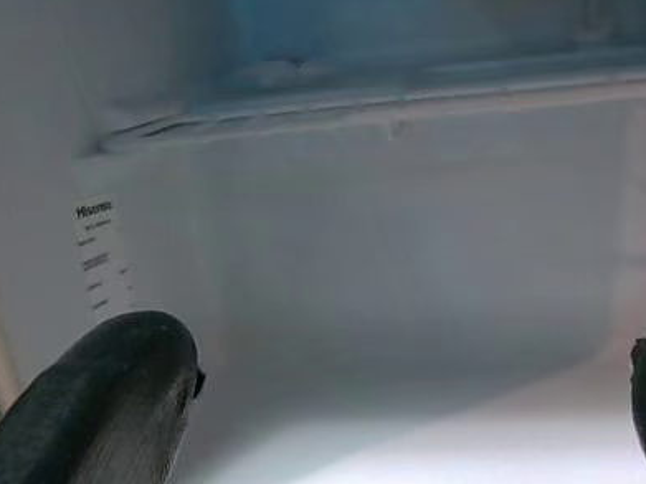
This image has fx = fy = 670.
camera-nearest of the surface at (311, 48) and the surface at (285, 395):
surface at (285, 395)
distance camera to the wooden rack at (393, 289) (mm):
wooden rack not found
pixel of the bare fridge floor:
(463, 479)
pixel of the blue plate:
not in frame
